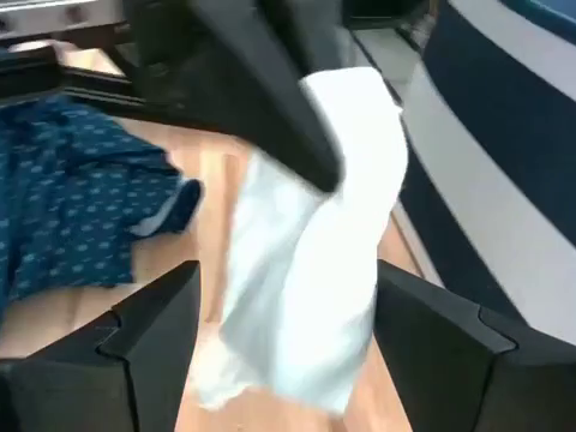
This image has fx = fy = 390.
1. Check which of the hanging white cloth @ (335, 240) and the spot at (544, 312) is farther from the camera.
The spot at (544, 312).
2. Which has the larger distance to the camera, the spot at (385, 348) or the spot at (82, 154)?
The spot at (82, 154).
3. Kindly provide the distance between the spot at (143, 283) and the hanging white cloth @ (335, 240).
About 263 millimeters.
